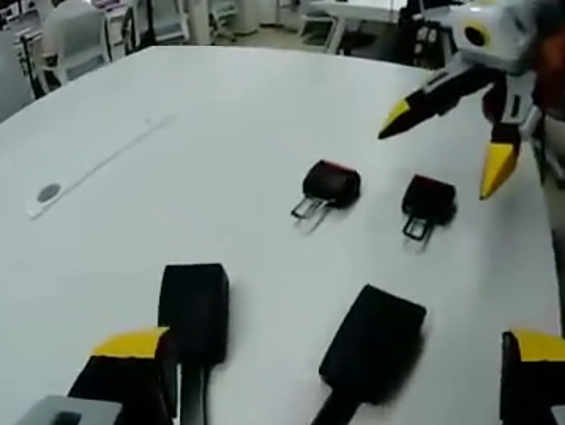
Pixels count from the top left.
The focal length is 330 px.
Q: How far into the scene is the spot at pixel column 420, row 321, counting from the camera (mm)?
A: 196mm.
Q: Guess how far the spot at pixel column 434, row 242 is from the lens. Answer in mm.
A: 284mm.
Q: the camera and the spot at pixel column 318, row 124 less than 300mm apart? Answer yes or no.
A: No.
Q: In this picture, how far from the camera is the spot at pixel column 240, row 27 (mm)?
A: 3981mm.
